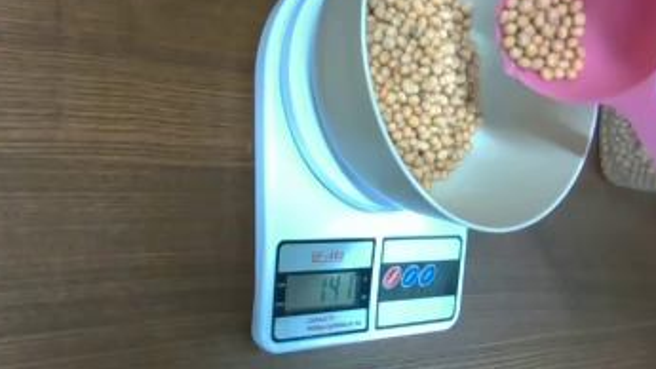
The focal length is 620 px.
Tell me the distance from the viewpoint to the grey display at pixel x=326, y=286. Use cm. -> The depth is 34.2 centimeters.
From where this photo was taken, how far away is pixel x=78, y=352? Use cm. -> The camera is 27.6 centimeters from pixel x=78, y=352.
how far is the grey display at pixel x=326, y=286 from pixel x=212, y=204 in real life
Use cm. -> It comes to 7.8 centimeters.
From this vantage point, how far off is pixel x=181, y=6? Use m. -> It's about 0.318 meters away.
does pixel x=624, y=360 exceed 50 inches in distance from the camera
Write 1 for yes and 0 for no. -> 0
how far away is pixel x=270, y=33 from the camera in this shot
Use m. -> Estimated at 0.326 meters.
